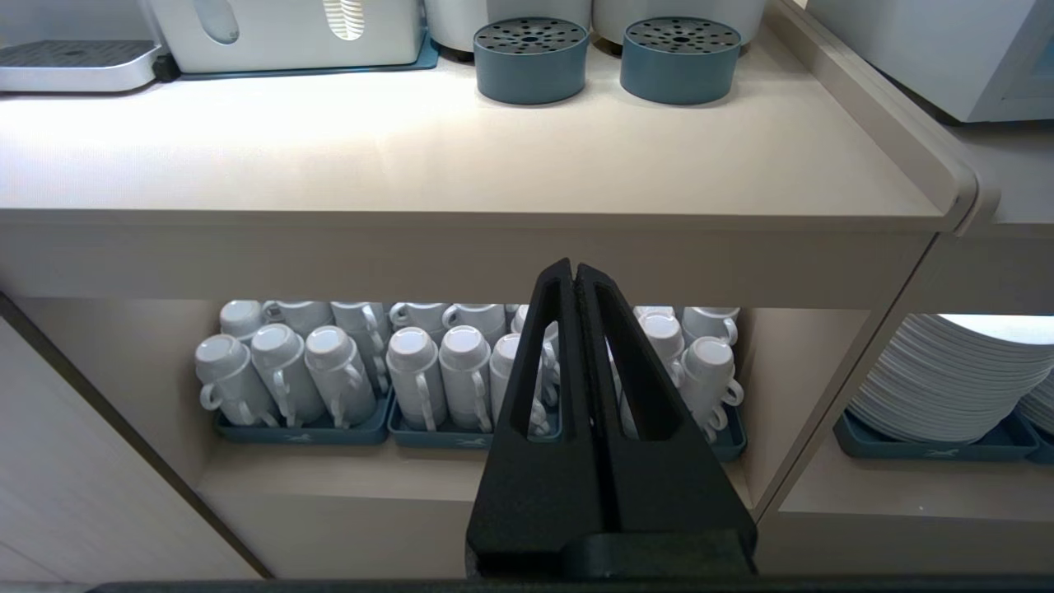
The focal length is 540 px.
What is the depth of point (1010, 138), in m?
0.48
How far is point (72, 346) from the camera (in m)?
0.58
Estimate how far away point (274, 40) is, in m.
0.61
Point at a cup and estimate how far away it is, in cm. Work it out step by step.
Pixel: (235, 394)
Edges: (207, 338), (248, 425)
Size in the image = √((248 - 207)² + (425 - 338)²) = 96 px
True size ≈ 14.4 cm
Depth = focal length × true size / size in the image = 540 × 14.4 / 96 = 81.0 cm
